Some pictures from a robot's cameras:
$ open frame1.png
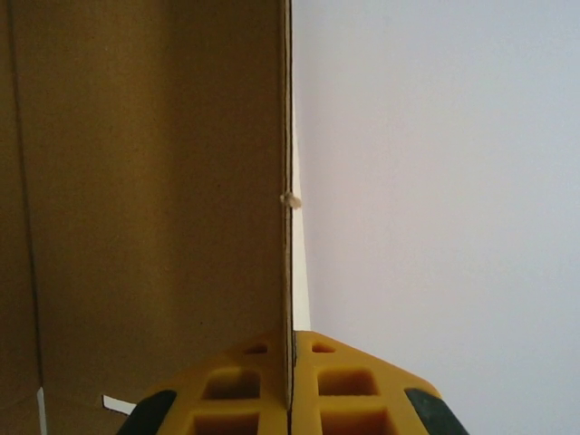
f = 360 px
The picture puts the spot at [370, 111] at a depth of 48 cm.
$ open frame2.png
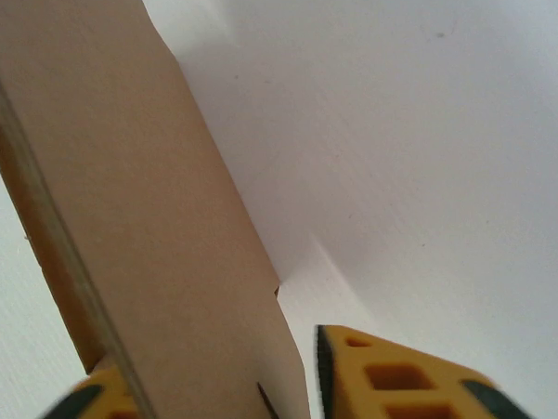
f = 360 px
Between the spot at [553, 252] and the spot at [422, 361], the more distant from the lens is the spot at [553, 252].
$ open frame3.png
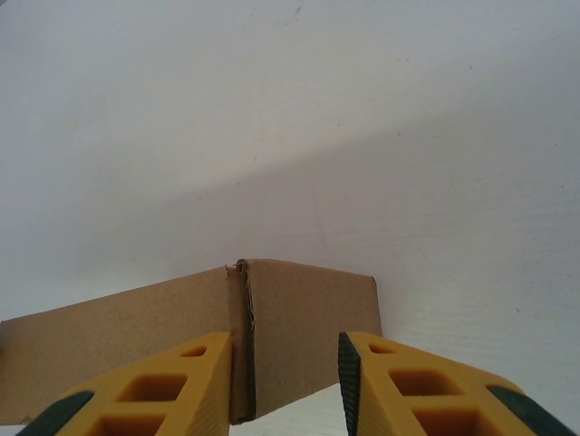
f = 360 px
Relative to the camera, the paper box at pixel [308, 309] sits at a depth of 11 cm.
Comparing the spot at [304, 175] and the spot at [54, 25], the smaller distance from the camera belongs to the spot at [304, 175].
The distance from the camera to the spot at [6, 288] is 35 cm.
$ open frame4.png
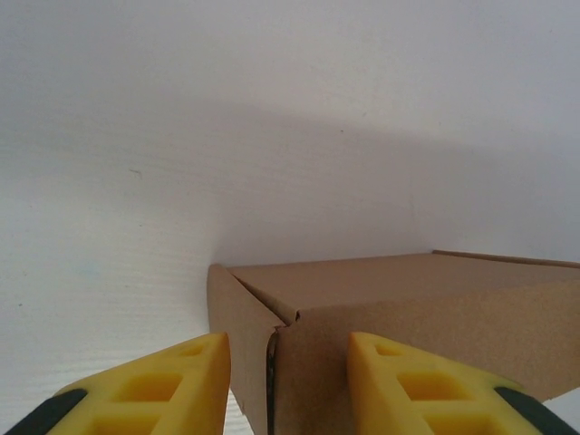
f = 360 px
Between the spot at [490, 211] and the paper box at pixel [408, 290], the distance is 17 cm.
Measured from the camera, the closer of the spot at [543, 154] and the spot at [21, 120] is the spot at [21, 120].
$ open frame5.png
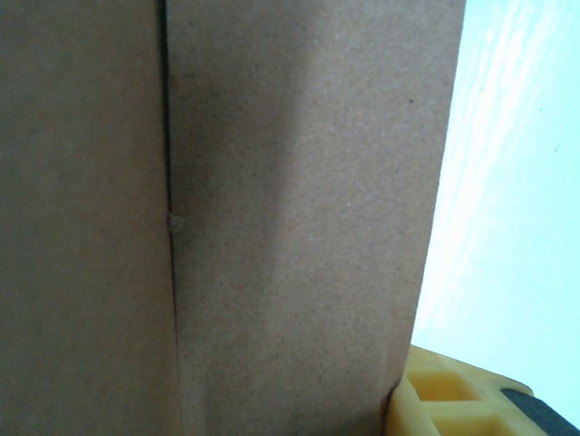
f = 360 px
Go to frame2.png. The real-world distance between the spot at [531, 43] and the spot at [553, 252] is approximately 11 cm.
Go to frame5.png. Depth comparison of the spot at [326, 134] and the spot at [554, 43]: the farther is the spot at [554, 43].
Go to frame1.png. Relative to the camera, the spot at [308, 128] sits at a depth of 51 cm.
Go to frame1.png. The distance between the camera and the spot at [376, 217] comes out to 51 cm.
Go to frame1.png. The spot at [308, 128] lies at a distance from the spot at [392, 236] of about 20 cm.
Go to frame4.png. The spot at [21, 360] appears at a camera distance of 16 cm.
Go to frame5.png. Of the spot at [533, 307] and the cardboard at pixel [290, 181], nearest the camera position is the cardboard at pixel [290, 181].
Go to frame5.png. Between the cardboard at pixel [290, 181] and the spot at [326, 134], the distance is 1 cm.
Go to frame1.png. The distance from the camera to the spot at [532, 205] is 45 cm.
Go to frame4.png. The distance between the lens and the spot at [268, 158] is 19 cm.
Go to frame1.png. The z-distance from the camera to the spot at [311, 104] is 50 cm.
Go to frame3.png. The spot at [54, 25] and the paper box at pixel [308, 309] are 45 cm apart.
